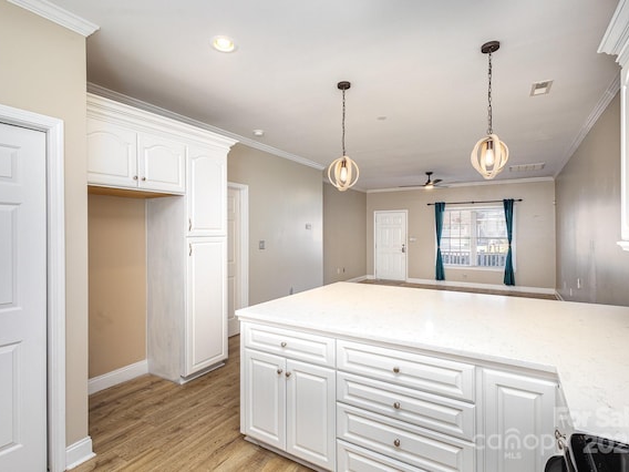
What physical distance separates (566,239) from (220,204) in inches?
227

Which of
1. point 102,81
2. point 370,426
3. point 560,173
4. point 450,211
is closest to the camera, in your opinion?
point 370,426

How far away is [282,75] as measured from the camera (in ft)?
8.89

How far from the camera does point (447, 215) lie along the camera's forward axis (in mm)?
8643

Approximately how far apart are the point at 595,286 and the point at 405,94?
9.93ft

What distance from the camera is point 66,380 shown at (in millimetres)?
1966

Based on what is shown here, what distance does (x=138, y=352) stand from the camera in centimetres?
331

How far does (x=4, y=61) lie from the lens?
67.4 inches

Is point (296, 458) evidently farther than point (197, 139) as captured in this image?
No

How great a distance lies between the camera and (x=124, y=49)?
2312 mm

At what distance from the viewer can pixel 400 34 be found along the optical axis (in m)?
2.16

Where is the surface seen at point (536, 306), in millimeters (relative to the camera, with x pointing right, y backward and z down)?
(1429, -2157, 452)

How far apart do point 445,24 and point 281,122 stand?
2.11 m

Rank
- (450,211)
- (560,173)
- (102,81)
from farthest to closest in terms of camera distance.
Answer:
1. (450,211)
2. (560,173)
3. (102,81)

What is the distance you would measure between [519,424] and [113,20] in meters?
2.96

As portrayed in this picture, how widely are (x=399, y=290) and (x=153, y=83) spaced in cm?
269

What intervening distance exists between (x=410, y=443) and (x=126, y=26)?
112 inches

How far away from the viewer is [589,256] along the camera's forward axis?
396cm

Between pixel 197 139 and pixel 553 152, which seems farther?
pixel 553 152

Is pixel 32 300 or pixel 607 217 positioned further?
pixel 607 217

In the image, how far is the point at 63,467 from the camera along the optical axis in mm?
1948

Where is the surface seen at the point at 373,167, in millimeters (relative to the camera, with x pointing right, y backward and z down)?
(1155, -6519, -1326)

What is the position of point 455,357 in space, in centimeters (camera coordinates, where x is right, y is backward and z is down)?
(62, -148, 54)
